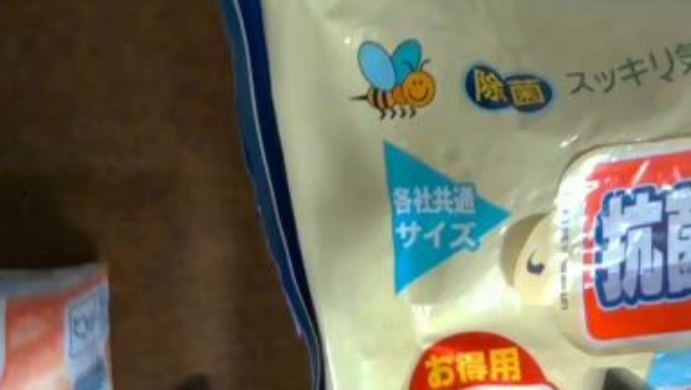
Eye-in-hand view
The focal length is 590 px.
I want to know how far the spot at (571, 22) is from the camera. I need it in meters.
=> 0.126 m
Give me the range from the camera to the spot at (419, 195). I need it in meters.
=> 0.121 m
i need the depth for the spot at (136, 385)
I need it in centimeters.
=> 14.9 cm
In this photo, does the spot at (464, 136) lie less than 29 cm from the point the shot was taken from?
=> yes
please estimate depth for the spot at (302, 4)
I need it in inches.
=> 4.9 in
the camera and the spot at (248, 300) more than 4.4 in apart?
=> yes
